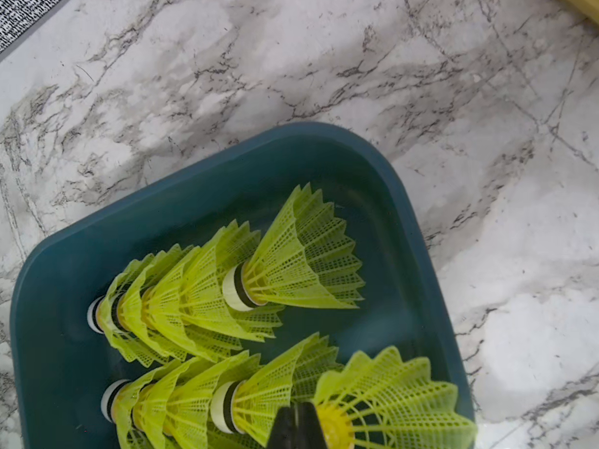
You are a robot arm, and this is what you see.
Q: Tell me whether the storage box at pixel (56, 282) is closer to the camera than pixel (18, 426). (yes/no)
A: Yes
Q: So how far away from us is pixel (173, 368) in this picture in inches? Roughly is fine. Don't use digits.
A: Eight inches
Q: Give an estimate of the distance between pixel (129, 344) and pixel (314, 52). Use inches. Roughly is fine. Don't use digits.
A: Eight inches
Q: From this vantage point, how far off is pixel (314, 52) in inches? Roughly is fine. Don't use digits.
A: Nine inches
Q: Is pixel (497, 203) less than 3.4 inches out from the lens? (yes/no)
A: No
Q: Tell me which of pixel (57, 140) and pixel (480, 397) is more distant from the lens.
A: Pixel (57, 140)
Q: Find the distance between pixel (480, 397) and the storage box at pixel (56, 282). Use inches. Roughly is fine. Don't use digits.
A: Ten inches
